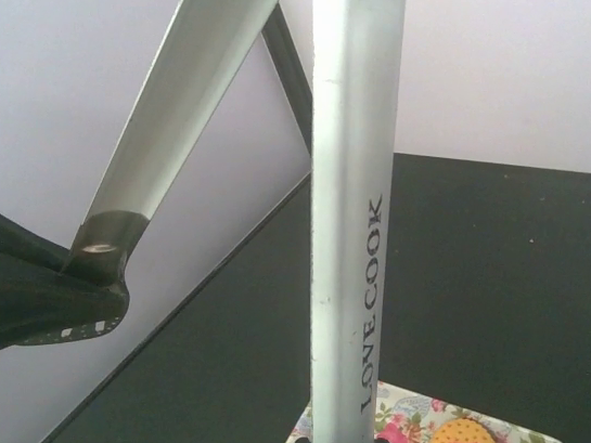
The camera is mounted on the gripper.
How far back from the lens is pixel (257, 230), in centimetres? The camera is 70.1 centimetres from pixel (257, 230).
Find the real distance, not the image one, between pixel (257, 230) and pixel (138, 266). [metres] It's about 0.171 metres.
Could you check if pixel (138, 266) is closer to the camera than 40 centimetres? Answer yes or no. No.
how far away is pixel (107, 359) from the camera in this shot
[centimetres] I'd say 62.5 centimetres.
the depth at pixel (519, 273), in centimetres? That's 45.4 centimetres.
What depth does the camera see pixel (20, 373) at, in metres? Roughly 0.552 metres.
